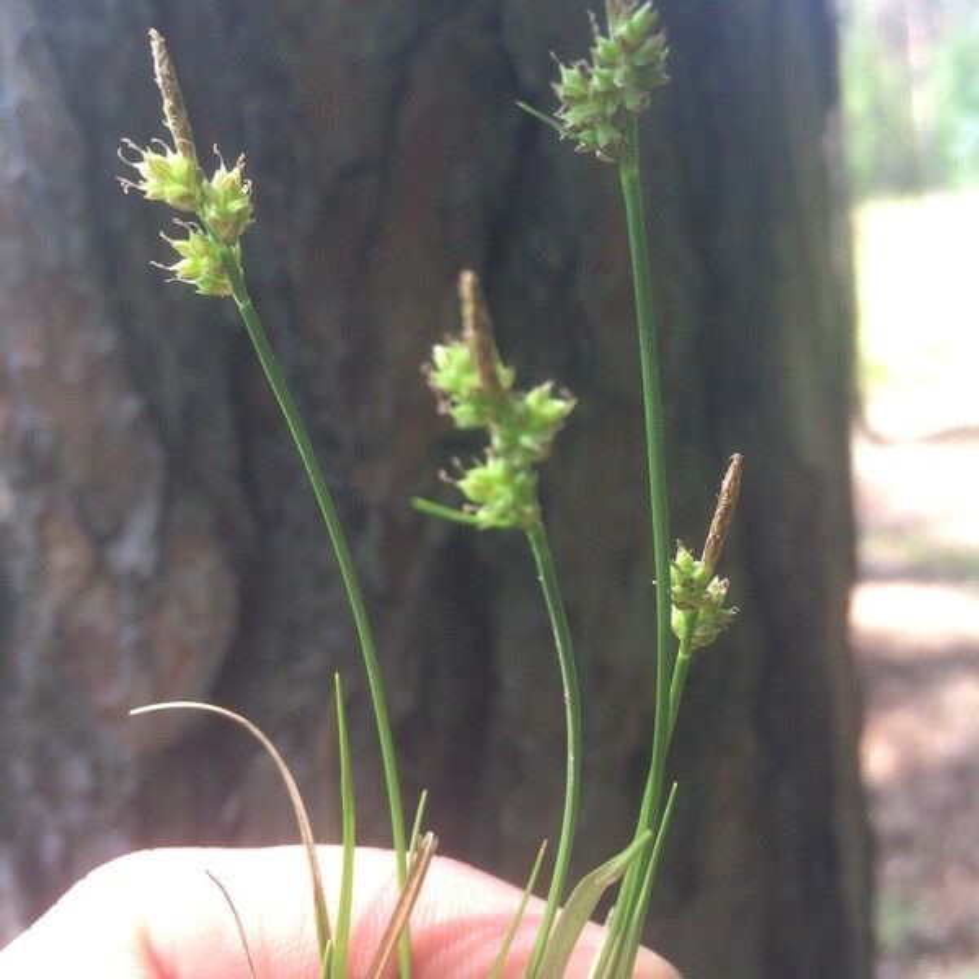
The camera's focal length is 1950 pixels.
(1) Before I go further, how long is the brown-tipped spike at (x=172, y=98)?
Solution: 11 mm.
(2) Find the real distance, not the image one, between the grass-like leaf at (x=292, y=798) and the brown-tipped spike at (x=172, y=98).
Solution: 71 mm.
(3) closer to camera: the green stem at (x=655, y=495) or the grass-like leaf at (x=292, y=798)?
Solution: The green stem.
